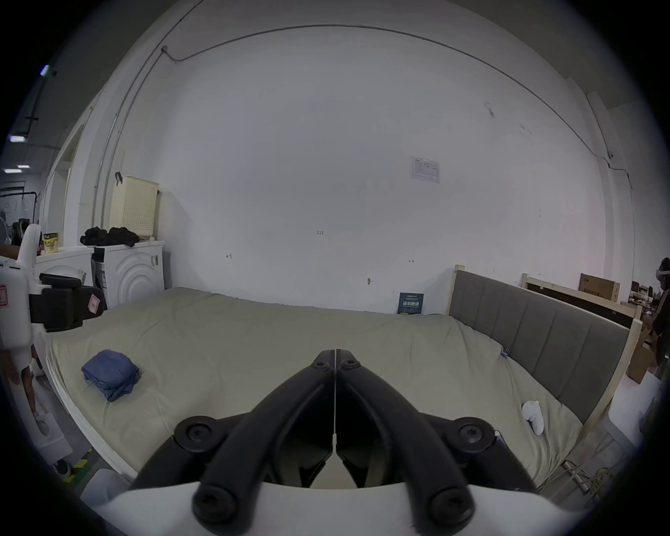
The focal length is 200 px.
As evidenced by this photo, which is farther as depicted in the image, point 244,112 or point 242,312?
point 244,112

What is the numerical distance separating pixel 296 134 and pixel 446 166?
3.544 feet

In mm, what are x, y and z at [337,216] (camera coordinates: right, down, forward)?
(17, -327, 1224)

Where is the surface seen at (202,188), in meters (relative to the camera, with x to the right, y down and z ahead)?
(-1.008, -0.608, 1.214)

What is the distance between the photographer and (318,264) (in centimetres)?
126.4

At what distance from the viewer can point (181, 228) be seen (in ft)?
4.122

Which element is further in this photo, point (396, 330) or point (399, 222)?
point (399, 222)

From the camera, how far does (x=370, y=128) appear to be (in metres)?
1.135

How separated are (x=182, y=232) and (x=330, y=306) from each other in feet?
4.261

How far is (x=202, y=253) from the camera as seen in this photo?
1.277 meters

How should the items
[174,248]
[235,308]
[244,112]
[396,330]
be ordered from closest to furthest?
[396,330], [235,308], [244,112], [174,248]

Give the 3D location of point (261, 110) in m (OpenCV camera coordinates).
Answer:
(-0.562, -1.200, 1.124)

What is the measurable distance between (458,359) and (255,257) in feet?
4.200

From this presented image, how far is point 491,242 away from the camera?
1207 mm

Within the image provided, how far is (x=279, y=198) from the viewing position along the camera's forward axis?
121.7 centimetres

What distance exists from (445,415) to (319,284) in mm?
1026

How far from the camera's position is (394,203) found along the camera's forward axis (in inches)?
47.30

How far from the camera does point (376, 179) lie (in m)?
1.185

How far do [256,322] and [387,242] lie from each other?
90.5 centimetres

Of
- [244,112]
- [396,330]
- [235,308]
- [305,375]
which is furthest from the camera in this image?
[244,112]

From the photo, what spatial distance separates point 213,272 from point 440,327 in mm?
1536

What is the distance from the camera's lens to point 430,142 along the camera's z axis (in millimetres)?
1130

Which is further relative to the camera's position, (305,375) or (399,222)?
(399,222)
